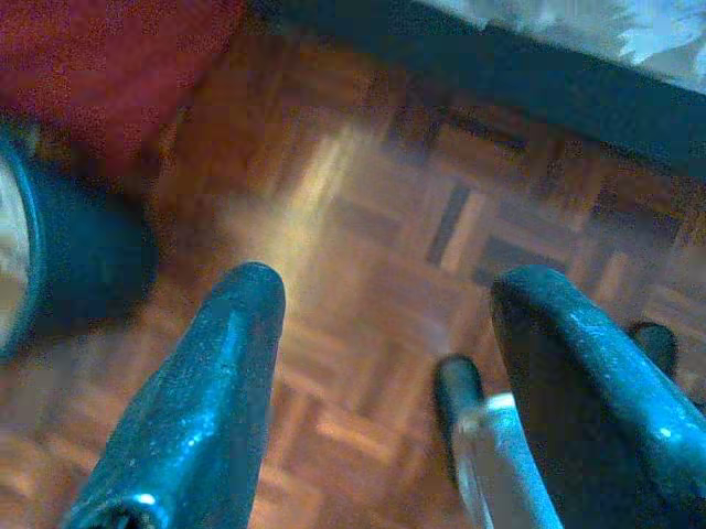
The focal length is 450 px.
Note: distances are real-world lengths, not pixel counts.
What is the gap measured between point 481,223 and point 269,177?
32.8 centimetres

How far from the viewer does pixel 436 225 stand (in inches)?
25.83

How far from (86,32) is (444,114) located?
0.46 m

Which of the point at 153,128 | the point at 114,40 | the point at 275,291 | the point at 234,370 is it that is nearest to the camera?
the point at 234,370

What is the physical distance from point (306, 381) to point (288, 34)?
53.8 centimetres

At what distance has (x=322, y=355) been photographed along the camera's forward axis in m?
0.66

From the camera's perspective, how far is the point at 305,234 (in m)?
0.67

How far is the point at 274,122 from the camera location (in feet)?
2.23

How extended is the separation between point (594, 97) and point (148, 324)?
692mm

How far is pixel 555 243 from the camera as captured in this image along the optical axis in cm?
64.4

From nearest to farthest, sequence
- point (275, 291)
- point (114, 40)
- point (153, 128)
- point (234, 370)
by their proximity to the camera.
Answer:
point (234, 370), point (275, 291), point (114, 40), point (153, 128)

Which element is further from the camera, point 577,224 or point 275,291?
point 577,224

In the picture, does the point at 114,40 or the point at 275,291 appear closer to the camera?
the point at 275,291

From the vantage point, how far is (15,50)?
1.441ft

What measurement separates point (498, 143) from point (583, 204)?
153 mm

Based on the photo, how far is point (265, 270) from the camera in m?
0.09

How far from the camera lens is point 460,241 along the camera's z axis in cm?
65.3

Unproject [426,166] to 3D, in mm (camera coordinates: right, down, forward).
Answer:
(102, -147, 659)

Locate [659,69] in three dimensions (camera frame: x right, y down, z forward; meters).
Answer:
(0.272, -0.177, 0.394)

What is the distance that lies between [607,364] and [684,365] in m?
0.72

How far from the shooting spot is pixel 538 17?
415 millimetres

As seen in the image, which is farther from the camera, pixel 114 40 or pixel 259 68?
pixel 259 68

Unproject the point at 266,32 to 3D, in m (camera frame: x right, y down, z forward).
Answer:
(-0.144, -0.365, 0.684)
